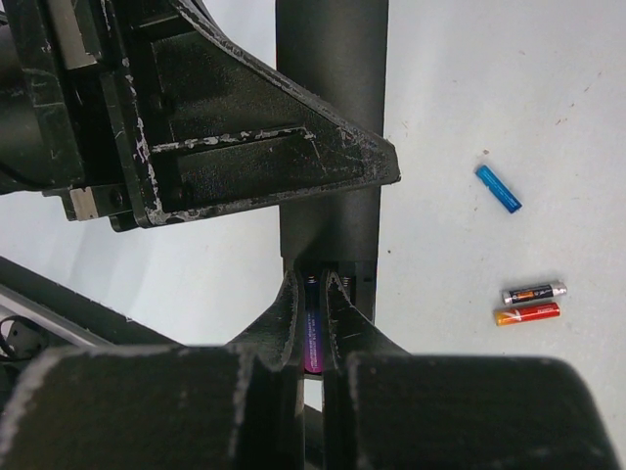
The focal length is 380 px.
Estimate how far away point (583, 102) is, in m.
0.290
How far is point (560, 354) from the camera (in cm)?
27.6
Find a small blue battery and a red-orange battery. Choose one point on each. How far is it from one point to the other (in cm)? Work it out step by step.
Small blue battery: pixel (505, 196), depth ≈ 29.1 cm
Red-orange battery: pixel (546, 310), depth ≈ 27.4 cm
Offset across the image ≈ 8.7 cm
Depth offset = 29.1 - 27.4 = 1.7 cm
Total distance = √(offset across the image² + depth offset²) = √(8.7² + 1.7²) = 8.9 cm
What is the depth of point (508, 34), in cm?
31.2
